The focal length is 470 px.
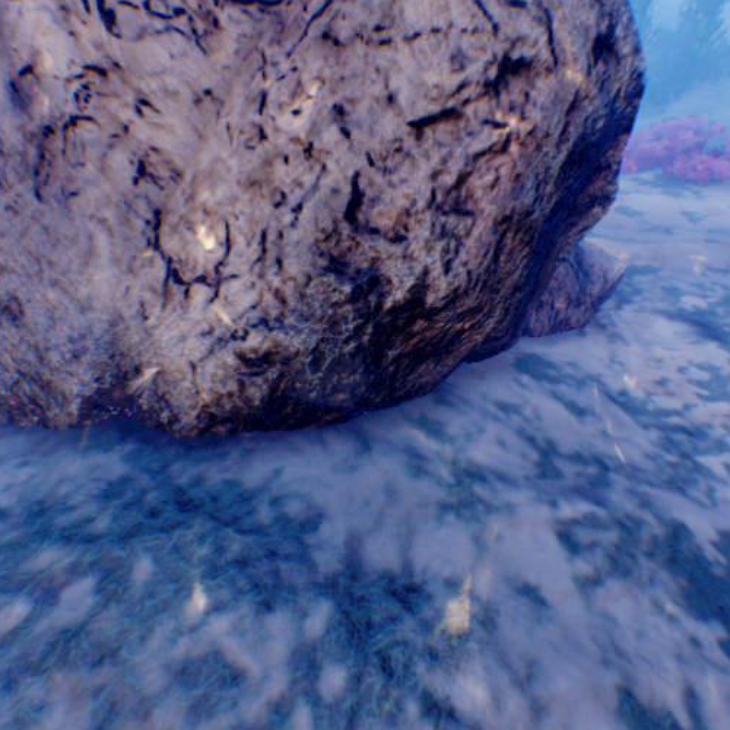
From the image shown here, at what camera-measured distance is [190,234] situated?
2480 millimetres

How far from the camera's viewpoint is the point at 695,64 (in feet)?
39.1

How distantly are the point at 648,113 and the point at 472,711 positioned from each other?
15821 millimetres

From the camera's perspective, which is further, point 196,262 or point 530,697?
point 196,262

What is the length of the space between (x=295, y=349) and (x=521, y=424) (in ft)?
5.93

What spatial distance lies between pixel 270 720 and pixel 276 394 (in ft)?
4.58

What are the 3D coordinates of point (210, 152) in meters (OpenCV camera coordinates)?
(-0.83, -1.16, 2.48)

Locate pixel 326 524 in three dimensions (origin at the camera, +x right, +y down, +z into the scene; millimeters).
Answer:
(-198, 822, 2530)

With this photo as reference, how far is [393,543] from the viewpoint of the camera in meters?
2.49

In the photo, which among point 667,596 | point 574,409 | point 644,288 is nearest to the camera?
point 667,596

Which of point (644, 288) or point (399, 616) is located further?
point (644, 288)

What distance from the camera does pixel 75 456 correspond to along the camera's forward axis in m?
2.80

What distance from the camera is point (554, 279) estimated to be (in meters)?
4.42

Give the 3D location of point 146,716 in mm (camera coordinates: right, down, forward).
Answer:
(-831, 1331, 1944)

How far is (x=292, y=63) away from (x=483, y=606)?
2850mm

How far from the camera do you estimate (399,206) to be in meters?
2.22

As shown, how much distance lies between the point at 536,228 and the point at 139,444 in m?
2.65

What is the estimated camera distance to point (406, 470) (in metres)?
2.82

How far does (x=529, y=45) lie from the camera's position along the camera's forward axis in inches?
83.6

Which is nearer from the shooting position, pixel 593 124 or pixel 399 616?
pixel 399 616

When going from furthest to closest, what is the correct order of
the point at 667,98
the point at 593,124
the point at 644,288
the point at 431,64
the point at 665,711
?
the point at 667,98 > the point at 644,288 > the point at 593,124 > the point at 665,711 > the point at 431,64

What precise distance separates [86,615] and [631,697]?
247 centimetres

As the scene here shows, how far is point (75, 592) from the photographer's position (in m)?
2.24
